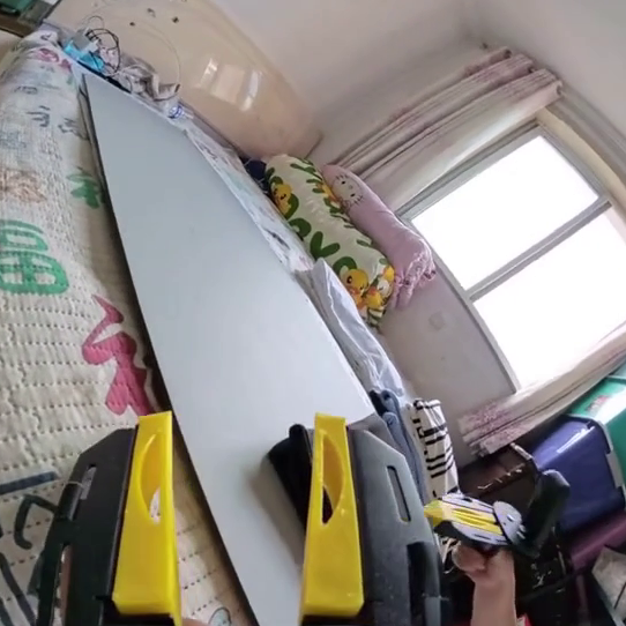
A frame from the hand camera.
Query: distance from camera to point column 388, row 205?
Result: Approx. 2347 millimeters
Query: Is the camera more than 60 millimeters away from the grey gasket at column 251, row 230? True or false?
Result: No grey gasket in view
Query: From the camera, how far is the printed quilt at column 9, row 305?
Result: Approx. 150 millimeters
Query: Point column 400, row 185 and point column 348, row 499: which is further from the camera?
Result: Point column 400, row 185
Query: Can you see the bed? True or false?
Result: True
